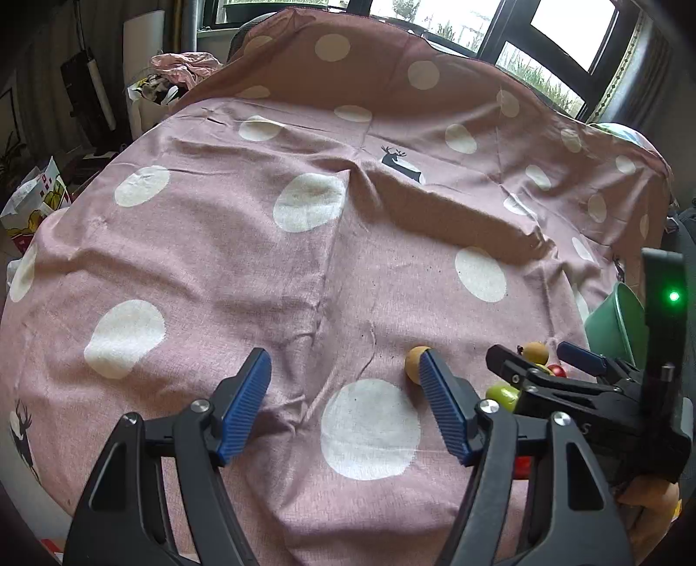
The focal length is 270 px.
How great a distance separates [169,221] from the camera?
0.195 m

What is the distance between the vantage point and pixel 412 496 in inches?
4.07

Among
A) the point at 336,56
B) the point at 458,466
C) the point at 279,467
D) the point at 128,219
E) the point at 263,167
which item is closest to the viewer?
the point at 279,467

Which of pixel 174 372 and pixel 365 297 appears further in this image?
pixel 365 297

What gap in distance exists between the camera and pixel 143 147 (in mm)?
241

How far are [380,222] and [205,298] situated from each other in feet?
0.556

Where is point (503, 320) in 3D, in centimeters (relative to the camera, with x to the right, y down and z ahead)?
(14.7, 3.4, 22.3)

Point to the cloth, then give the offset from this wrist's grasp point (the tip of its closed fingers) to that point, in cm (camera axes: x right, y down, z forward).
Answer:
(305,270), offset (-2.8, -4.4, 4.0)

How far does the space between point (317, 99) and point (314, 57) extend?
0.345 ft

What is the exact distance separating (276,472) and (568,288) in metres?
0.328

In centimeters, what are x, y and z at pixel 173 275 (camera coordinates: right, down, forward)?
(-13.2, -0.7, 17.0)

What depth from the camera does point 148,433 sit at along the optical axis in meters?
0.060

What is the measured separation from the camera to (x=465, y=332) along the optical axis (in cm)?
20.3

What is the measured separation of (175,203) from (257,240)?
0.341ft

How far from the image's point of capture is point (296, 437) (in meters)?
0.114

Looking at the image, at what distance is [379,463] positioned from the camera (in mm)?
134

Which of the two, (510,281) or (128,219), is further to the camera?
(510,281)

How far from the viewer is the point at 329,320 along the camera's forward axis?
170 mm
